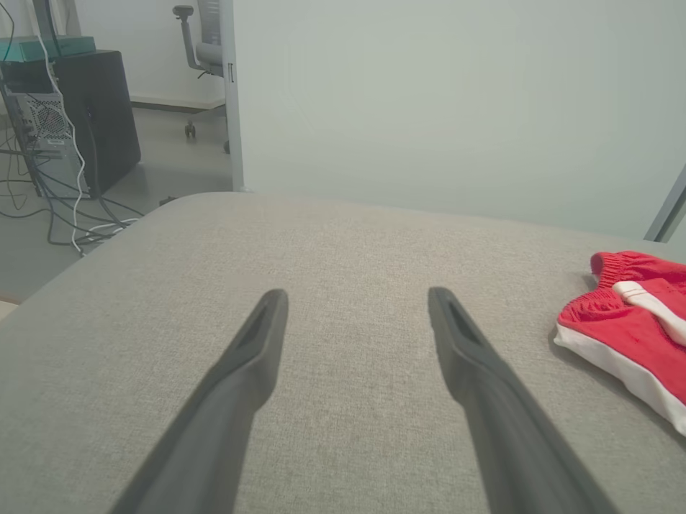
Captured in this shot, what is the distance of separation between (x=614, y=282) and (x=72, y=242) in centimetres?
139.0

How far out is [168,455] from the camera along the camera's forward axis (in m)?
0.06

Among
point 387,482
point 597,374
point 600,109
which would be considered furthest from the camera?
point 600,109

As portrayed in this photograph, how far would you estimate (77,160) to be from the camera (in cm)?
127.8

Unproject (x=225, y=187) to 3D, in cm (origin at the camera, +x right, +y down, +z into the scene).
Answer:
(-53.8, -31.5, 166.9)

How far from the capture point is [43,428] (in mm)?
211

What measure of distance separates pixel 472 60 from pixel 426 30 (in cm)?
10.4

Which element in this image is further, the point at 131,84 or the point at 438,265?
the point at 131,84

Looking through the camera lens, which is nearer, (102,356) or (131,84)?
(102,356)

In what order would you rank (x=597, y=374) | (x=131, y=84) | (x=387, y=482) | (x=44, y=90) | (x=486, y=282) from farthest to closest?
(x=131, y=84), (x=44, y=90), (x=486, y=282), (x=597, y=374), (x=387, y=482)

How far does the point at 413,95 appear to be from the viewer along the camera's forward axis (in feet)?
2.39

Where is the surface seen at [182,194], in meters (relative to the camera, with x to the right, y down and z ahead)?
(-0.693, -0.268, 1.573)

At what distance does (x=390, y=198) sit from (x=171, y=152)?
1.68m

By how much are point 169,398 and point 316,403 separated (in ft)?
0.31

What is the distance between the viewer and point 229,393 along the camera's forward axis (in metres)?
0.07

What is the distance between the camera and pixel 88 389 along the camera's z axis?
232 mm

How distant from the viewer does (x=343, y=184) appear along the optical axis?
84.9 centimetres

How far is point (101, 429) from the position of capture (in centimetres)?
21.0

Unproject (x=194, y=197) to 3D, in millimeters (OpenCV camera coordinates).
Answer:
(-225, -90, 553)

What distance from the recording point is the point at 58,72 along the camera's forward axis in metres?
1.14

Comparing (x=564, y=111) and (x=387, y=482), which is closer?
(x=387, y=482)

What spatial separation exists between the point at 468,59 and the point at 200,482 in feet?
2.61

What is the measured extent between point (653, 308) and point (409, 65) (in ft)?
2.04
